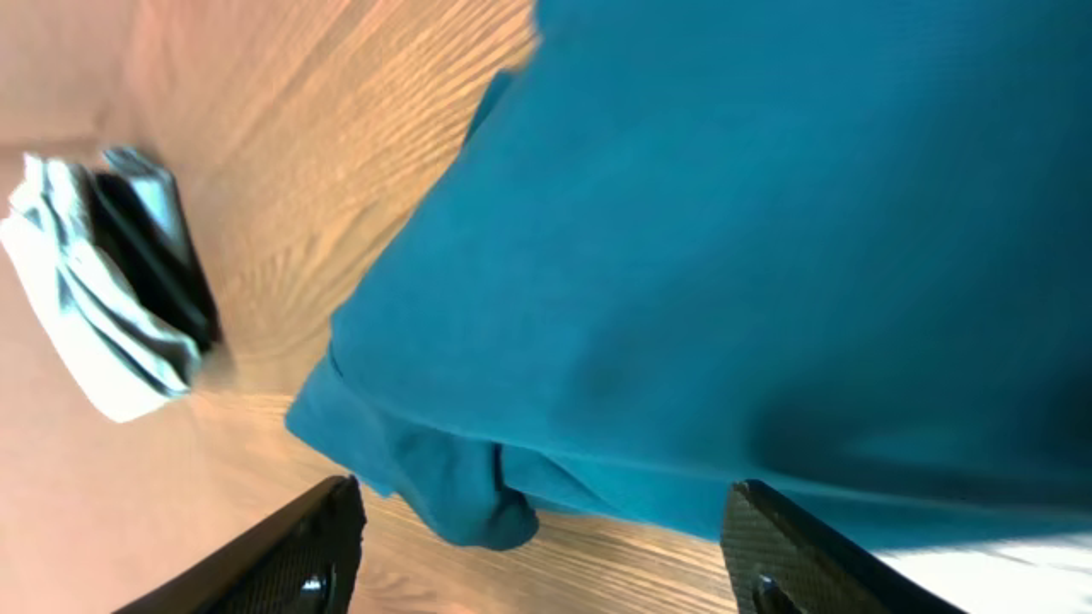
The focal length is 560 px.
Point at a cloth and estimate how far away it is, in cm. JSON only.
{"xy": [81, 253], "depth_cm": 51.5}
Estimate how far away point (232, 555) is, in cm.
6.5
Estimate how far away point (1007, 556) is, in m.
0.150
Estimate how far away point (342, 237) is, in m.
0.355
